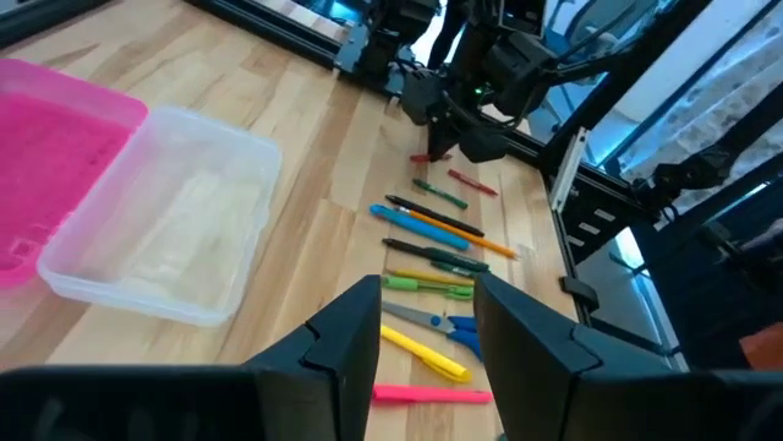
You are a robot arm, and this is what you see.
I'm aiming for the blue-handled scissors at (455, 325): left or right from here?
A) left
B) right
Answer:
B) right
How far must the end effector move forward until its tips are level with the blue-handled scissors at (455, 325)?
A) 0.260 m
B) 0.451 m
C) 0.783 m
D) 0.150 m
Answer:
A) 0.260 m
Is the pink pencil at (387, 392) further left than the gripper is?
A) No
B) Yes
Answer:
B) Yes
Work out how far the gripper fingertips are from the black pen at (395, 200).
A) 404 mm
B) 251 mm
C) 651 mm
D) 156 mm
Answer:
A) 404 mm
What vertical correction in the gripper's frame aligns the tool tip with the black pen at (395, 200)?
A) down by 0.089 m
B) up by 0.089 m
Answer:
A) down by 0.089 m
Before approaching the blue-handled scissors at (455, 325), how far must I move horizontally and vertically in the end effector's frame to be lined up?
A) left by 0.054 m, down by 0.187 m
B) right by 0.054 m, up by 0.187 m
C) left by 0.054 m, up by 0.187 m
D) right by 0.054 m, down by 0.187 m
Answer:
D) right by 0.054 m, down by 0.187 m
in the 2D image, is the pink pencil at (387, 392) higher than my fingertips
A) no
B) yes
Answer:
A) no
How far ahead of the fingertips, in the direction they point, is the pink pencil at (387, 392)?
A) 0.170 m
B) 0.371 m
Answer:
A) 0.170 m
